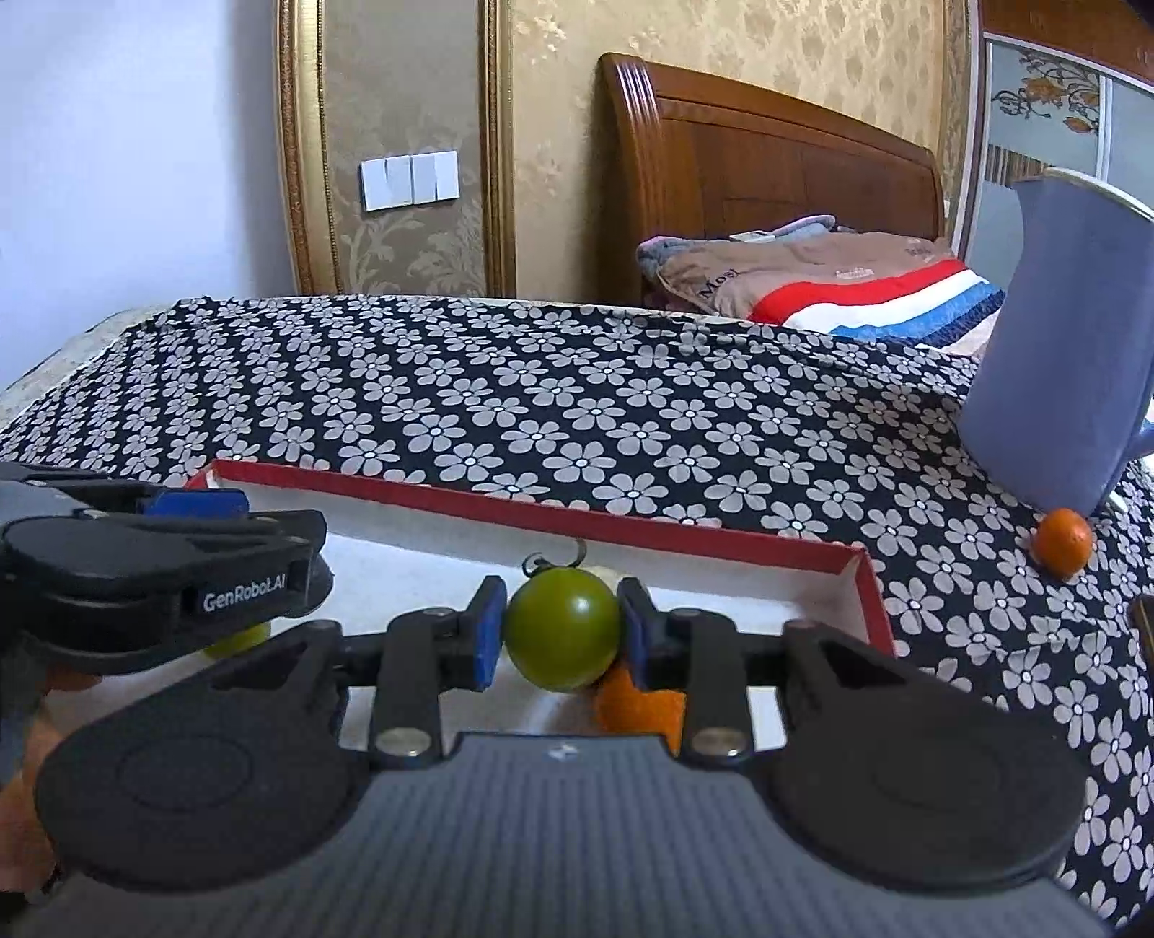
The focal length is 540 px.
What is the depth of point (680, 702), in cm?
14.7
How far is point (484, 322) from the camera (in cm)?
48.0
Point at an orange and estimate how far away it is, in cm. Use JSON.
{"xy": [622, 708], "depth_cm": 15.3}
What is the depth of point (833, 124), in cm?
124.6
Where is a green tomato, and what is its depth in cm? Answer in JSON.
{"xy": [562, 620], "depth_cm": 12.1}
